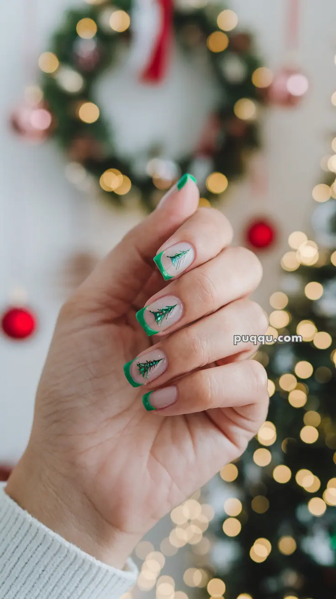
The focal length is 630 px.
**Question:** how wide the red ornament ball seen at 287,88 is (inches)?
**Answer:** ~2.4 inches

